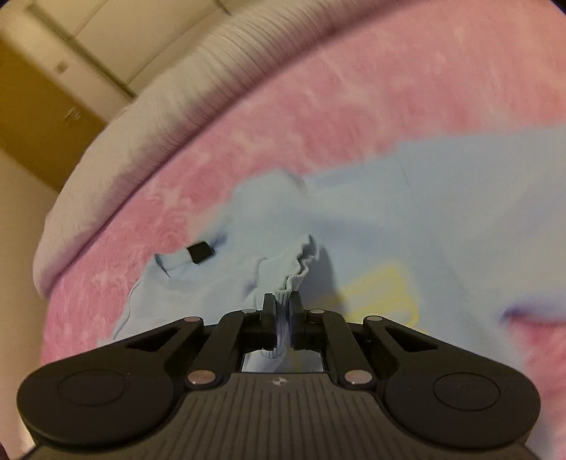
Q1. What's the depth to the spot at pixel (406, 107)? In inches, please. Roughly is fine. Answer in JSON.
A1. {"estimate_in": 9}

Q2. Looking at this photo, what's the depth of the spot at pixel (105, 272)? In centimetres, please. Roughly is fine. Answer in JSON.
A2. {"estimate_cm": 46}

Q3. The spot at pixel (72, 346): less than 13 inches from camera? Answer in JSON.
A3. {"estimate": false}

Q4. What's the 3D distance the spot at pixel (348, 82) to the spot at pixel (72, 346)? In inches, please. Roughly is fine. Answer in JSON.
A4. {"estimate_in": 31}

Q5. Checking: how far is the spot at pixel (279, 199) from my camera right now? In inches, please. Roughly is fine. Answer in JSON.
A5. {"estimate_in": 10}

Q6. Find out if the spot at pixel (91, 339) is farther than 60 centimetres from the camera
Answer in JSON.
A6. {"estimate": false}

